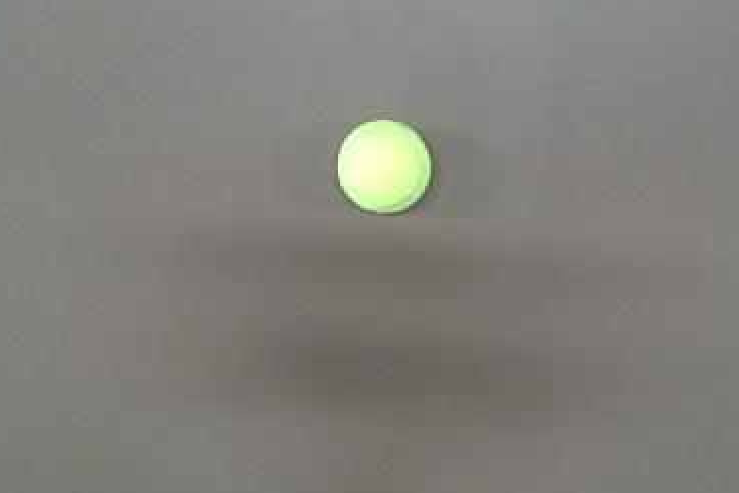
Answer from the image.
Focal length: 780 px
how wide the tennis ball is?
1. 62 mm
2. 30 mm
1
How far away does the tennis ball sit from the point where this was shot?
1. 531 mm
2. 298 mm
1
